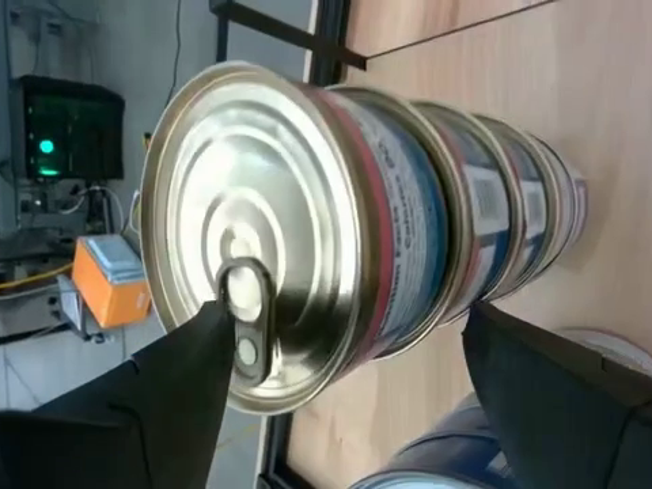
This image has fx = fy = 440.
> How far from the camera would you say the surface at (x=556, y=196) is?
18.5 centimeters
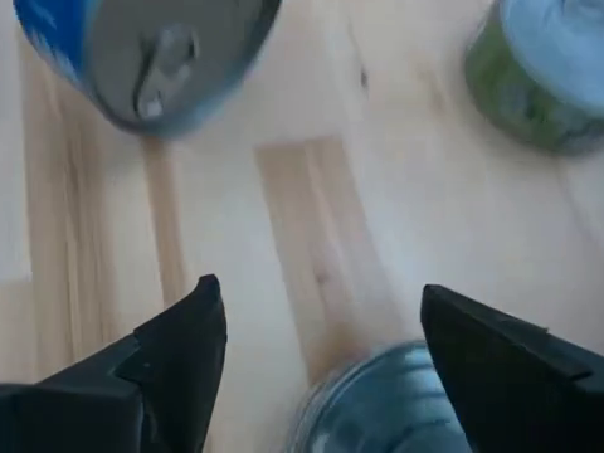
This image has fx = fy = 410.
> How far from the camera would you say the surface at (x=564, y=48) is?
16.6 centimeters
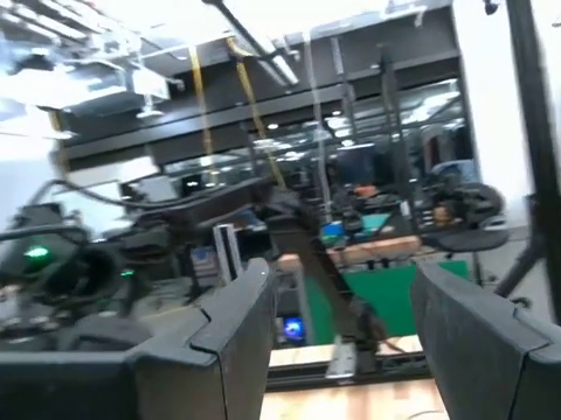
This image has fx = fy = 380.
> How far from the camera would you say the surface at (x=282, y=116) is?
501.9 centimeters
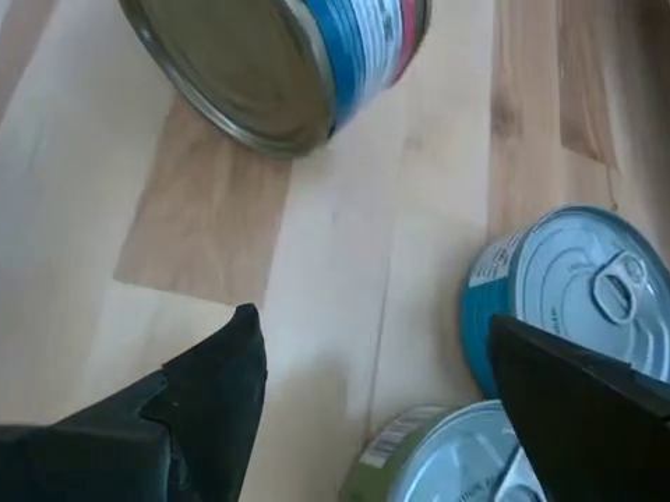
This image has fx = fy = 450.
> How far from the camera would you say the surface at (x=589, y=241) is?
16.7 centimeters
